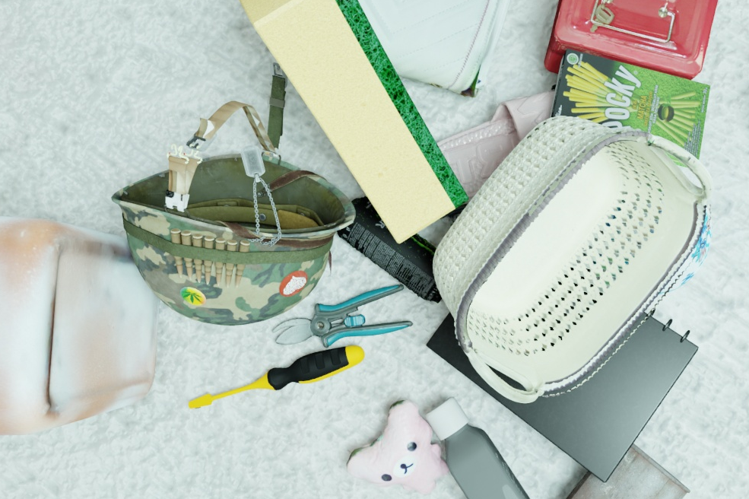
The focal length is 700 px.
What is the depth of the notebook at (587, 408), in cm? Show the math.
Opposite edges: (442, 319), (627, 451)
Physical size across the line of sight ≈ 23.4 cm
Apparent size = √((627 - 442)² + (451 - 319)²) = 227 px
Distance = focal length · physical size / apparent size = 700 · 23.4 / 227 = 72.2 cm
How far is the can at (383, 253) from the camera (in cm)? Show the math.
Opposite edges: (344, 228), (440, 300)
Physical size across the line of sight ≈ 12.8 cm
Apparent size = √((440 - 344)² + (300 - 228)²) = 120 px
Distance = focal length · physical size / apparent size = 700 · 12.8 / 120 = 74.7 cm
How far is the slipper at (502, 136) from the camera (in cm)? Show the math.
Opposite edges: (446, 160), (555, 94)
Physical size across the line of sight ≈ 13.3 cm
Apparent size = √((555 - 446)² + (160 - 94)²) = 127 px
Distance = focal length · physical size / apparent size = 700 · 13.3 / 127 = 73.3 cm
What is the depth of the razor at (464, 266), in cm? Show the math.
Opposite edges: (497, 210), (443, 301)
Physical size across the line of sight ≈ 11.4 cm
Apparent size = √((497 - 443)² + (301 - 210)²) = 106 px
Distance = focal length · physical size / apparent size = 700 · 11.4 / 106 = 75.3 cm
